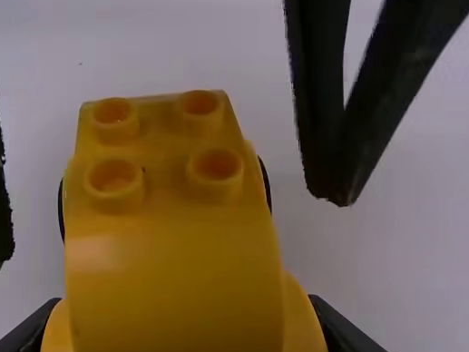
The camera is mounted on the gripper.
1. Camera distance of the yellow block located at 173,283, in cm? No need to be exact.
The yellow block located at 173,283 has a depth from the camera of 5 cm.
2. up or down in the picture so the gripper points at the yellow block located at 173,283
In image space, the end effector points at the yellow block located at 173,283 after moving up.
